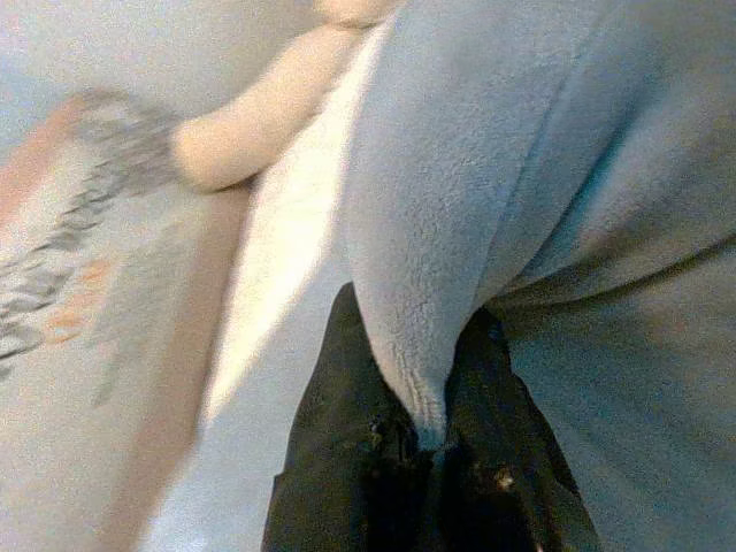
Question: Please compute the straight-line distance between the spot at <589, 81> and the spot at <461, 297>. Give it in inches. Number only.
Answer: 1.4

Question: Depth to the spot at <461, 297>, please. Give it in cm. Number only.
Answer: 6.5

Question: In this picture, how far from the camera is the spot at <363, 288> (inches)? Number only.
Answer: 2.6

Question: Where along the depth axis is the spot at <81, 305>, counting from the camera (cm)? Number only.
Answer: 75.5

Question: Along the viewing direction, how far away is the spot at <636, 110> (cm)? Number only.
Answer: 6.9

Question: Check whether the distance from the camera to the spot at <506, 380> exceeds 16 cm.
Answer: no

